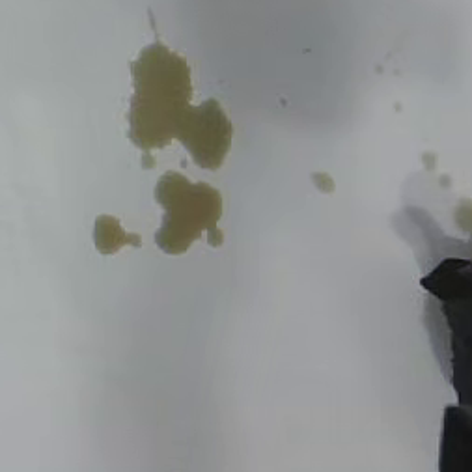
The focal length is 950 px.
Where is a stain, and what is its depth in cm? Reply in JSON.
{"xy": [191, 202], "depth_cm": 35.8}
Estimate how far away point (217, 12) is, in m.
0.34
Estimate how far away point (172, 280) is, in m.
0.37
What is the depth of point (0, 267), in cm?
40.2
